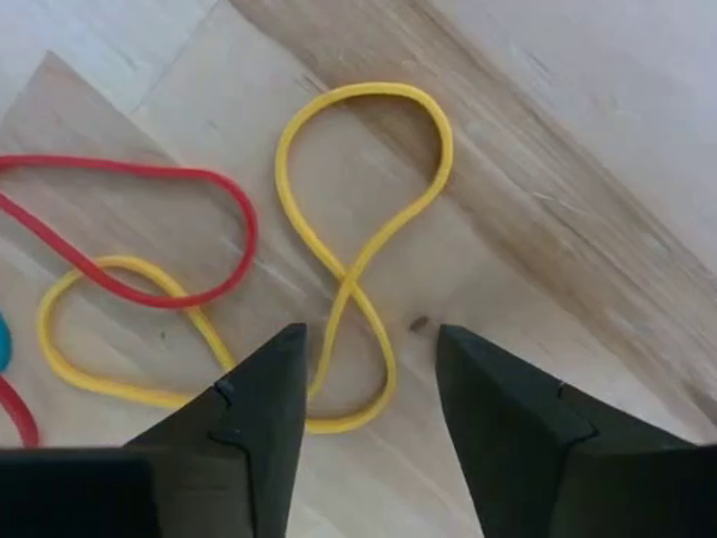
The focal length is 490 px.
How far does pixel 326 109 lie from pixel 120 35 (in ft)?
0.119

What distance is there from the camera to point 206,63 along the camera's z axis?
8.0 centimetres

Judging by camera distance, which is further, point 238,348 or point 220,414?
point 238,348

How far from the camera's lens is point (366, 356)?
96 millimetres

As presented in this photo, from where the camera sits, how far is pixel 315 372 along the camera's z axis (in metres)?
0.097

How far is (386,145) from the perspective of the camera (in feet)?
0.278

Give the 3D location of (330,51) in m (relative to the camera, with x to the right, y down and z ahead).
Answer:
(-0.005, -0.036, 0.080)

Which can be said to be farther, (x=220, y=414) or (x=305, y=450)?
(x=305, y=450)

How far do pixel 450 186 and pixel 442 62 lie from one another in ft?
0.068

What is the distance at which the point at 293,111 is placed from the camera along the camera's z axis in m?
0.083

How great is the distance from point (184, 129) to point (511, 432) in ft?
0.240

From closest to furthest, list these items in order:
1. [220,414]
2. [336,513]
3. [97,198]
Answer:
[220,414] < [97,198] < [336,513]

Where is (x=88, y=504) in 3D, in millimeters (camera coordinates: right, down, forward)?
(-19, 17, 33)

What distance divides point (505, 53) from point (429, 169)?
0.073ft

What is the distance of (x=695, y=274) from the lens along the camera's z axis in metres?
0.093

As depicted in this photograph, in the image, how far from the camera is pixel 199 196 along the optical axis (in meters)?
0.086

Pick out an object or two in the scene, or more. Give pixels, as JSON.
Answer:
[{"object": "twisted yellow band", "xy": [347, 284]}]

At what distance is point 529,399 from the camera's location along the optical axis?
2.87 inches
